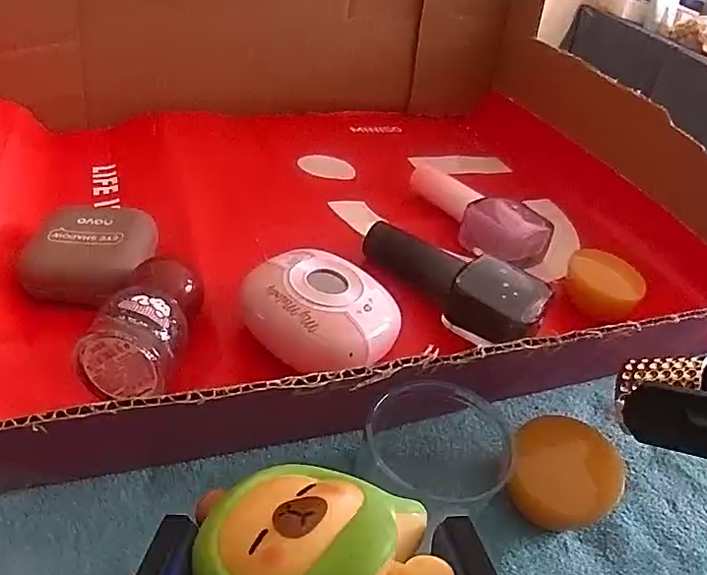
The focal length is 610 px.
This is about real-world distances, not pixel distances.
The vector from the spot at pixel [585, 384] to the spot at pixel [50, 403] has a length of 189 millimetres.
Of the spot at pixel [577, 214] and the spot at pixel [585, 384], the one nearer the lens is the spot at pixel [585, 384].
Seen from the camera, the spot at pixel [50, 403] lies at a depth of 167 millimetres.
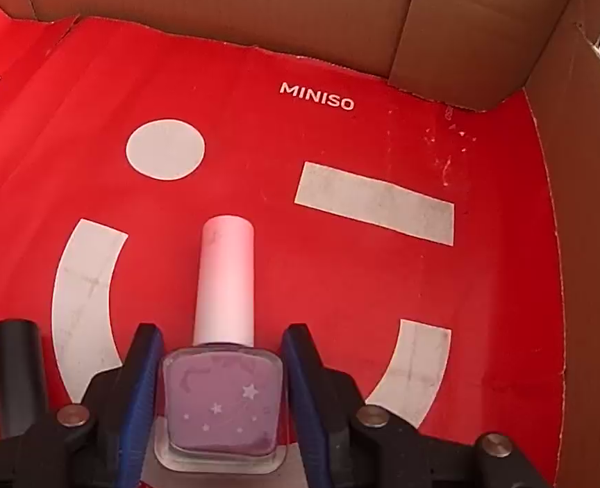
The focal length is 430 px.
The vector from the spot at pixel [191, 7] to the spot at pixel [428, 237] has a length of 155 millimetres.
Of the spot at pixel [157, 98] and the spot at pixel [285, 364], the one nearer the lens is the spot at pixel [285, 364].
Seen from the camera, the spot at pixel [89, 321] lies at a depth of 121 millimetres.
